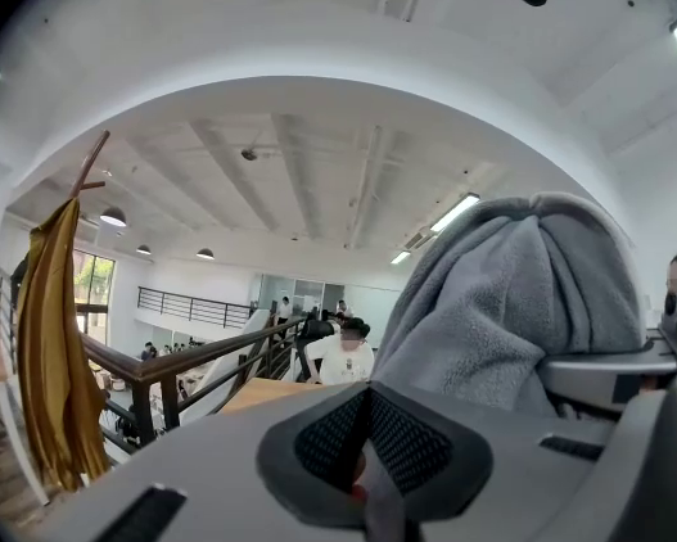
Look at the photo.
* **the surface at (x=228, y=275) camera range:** 5.8 m
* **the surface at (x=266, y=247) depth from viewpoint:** 6.0 m
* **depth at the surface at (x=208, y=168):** 3.3 m
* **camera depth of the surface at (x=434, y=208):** 3.6 m
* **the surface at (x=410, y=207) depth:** 3.8 m
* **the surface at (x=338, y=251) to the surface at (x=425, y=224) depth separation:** 2.1 m
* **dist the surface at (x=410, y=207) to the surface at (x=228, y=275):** 5.5 m
